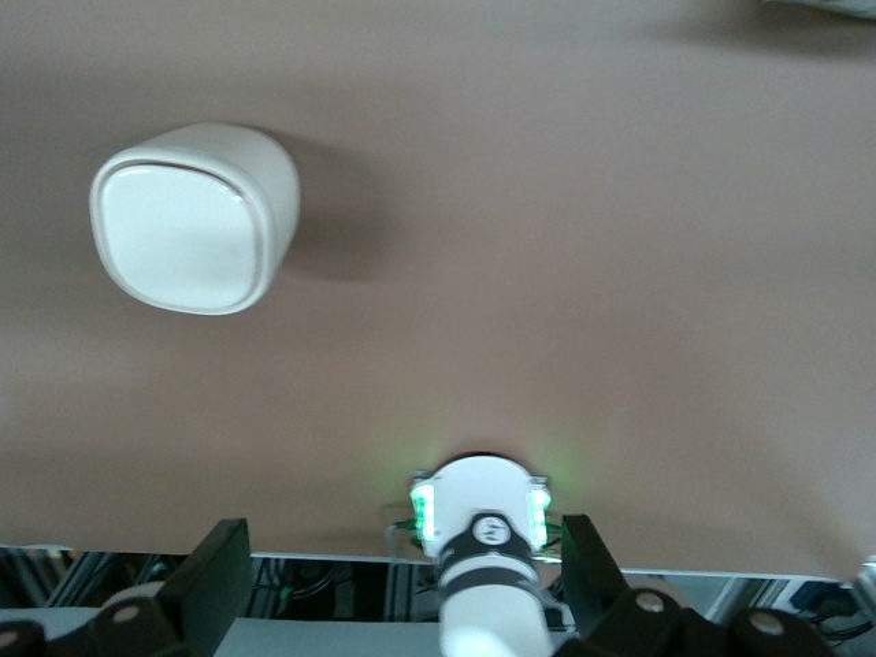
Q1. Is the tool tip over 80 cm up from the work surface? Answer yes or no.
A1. No.

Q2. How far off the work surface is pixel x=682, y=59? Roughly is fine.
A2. Roughly 0 cm.

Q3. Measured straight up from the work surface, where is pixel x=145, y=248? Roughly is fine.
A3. Roughly 14 cm.

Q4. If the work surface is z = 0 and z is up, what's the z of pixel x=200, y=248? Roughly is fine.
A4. Roughly 14 cm.

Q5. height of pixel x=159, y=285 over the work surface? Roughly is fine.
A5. Roughly 14 cm.

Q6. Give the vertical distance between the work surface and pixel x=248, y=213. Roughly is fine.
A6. Roughly 14 cm.

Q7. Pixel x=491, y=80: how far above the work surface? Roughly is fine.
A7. Roughly 0 cm.

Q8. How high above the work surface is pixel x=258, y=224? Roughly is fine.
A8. Roughly 14 cm.

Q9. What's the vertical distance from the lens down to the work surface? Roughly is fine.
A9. Roughly 51 cm.

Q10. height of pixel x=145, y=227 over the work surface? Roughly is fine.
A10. Roughly 14 cm.

